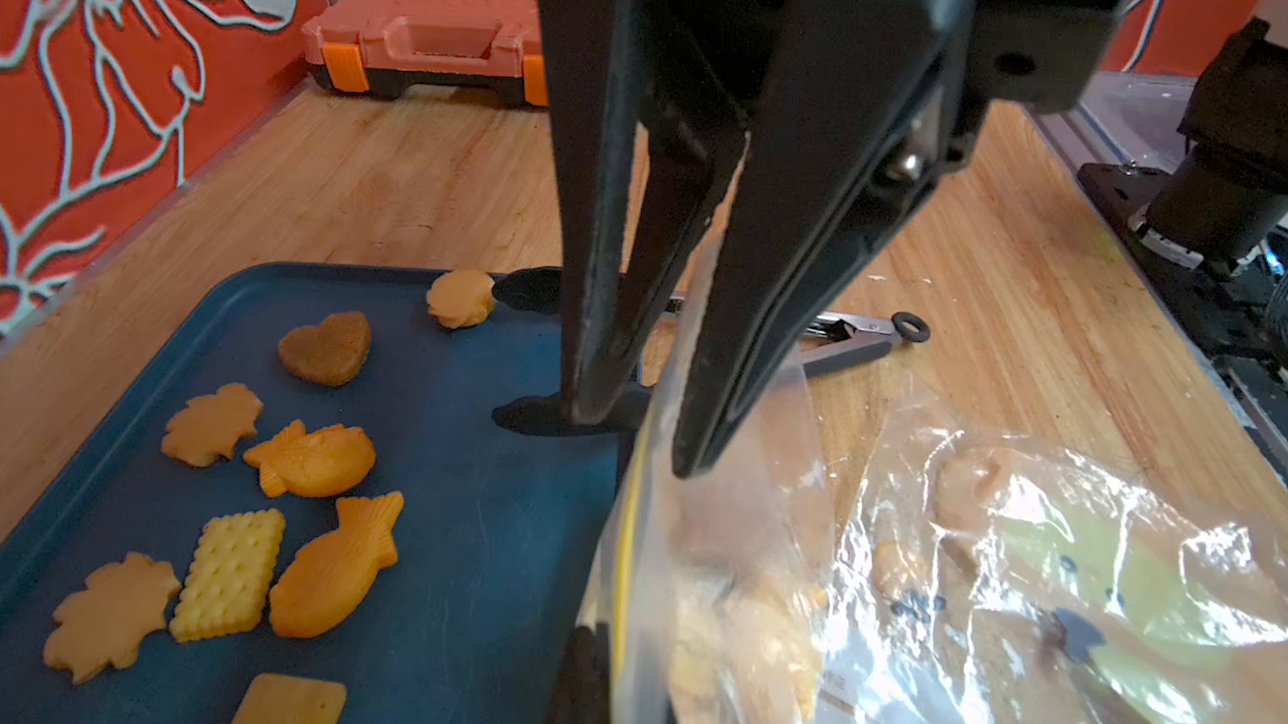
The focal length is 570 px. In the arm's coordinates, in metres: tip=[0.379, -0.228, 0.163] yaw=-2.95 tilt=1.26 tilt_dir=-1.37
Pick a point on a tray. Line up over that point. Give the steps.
Tray: pixel (61, 721)
Going straight down, the gripper lands at: (620, 655)
Offset right in the picture ≈ -0.210 m
Offset up in the picture ≈ 0.022 m, after correcting for the viewing angle (in raw pixels, the point is below the landing spot)
Picture right, in the arm's axes = (cos(yaw), sin(yaw)) = (cos(-2.95), sin(-2.95)) = (-0.982, -0.190)
Picture up, in the arm's axes = (-sin(yaw), cos(yaw)) = (0.190, -0.982)
Move = offset right × picture right + offset up × picture up = -0.210 × (-0.982, -0.190) + 0.022 × (0.190, -0.982) = (0.210, 0.018) m
Target = tip + move = (0.379, -0.228) + (0.210, 0.018) = (0.589, -0.210) m
Length of the move = √(0.210² + 0.018²) = 0.211 m
Lined up before moving (within 0.02 m)? 0.211 ≥ 0.02, so no
